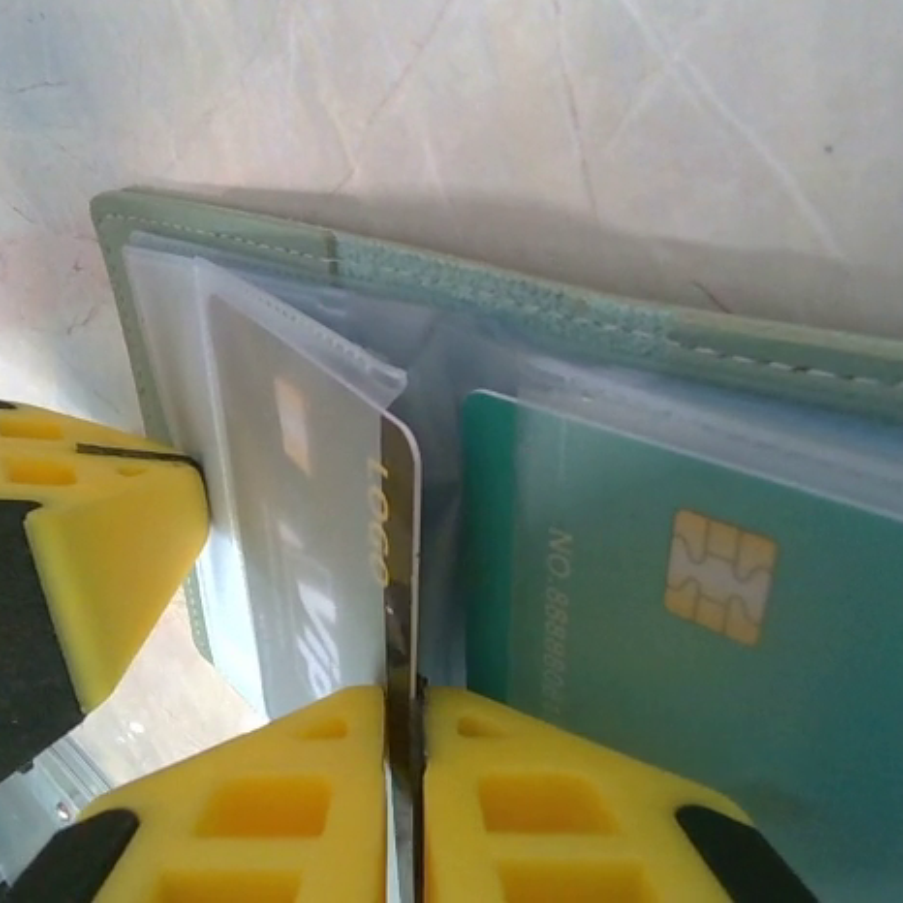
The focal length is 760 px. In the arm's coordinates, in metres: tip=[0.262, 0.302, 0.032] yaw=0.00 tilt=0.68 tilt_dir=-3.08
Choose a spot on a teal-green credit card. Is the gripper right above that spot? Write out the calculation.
Teal-green credit card: pixel (809, 652)
Going straight down, the gripper lands at: (456, 674)
Gap right in the image ≈ 0.037 m
Gap up in the image ≈ 0.026 m
Image right, in the arm's axes = (cos(yaw), sin(yaw)) = (cos(0.00), sin(0.00)) = (1.000, 0.000)
Image up, in the arm's axes = (-sin(yaw), cos(yaw)) = (0.000, 1.000)
Move = gap right · image right + gap up · image up = 0.037 · (1.000, 0.000) + 0.026 · (0.000, 1.000) = (0.037, 0.026) m
Target = tip + move = (0.262, 0.302) + (0.037, 0.026) = (0.299, 0.328) m
Length of the move = √(0.037² + 0.026²) = 0.045 m
Lined up (within 0.02 m)? 0.045 ≥ 0.02, so no
